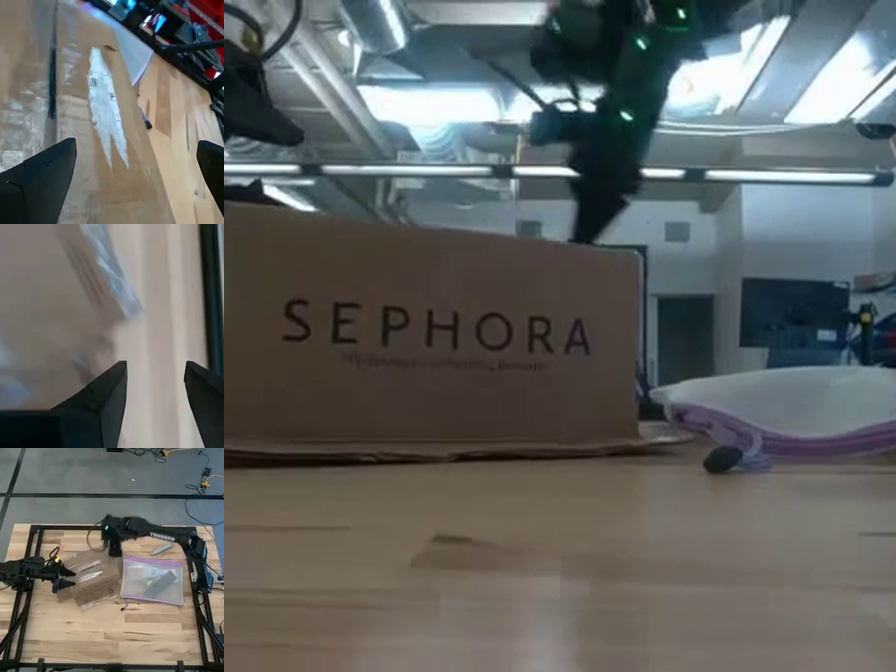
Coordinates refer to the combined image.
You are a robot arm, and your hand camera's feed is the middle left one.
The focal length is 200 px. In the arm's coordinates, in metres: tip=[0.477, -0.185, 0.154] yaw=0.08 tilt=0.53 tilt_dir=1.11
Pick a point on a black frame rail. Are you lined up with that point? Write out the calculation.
Black frame rail: at (211, 299)
Going straight down, the gripper lands at: (110, 361)
Error right in the picture: about 0.153 m
Error up in the picture: about 0.094 m
Picture right, in the arm's axes = (cos(yaw), sin(yaw)) = (cos(0.08), sin(0.08)) = (0.997, 0.080)
Picture up, in the arm's axes = (-sin(yaw), cos(yaw)) = (-0.080, 0.997)
Move = error right * picture right + error up * picture up = 0.153 * (0.997, 0.080) + 0.094 * (-0.080, 0.997) = (0.145, 0.106) m
Goal = tip + move = (0.477, -0.185) + (0.145, 0.106) = (0.622, -0.079) m
Length of the move = sqrt(0.145^2 + 0.106^2) = 0.180 m
Lined up (within 0.02 m)? 0.180 >= 0.02, so no
